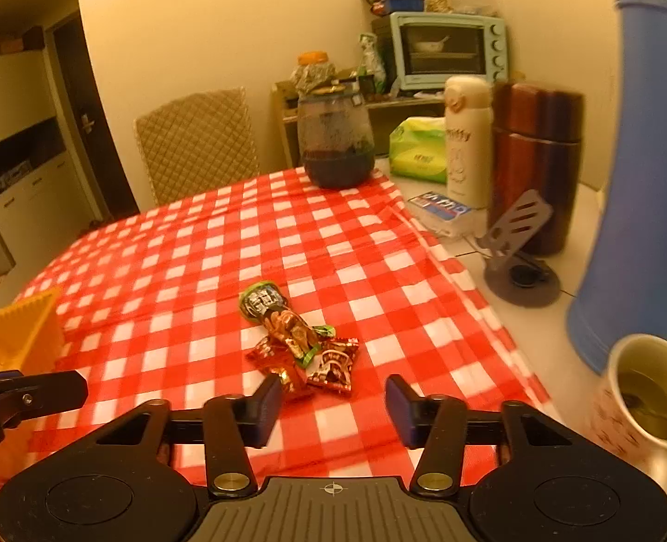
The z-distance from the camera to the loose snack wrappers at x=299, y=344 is 0.290m.
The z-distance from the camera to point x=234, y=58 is 1.173m.
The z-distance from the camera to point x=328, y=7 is 1.115m.
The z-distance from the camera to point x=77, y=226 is 2.480m.
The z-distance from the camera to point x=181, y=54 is 1.118m.
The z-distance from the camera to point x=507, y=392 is 0.230m.
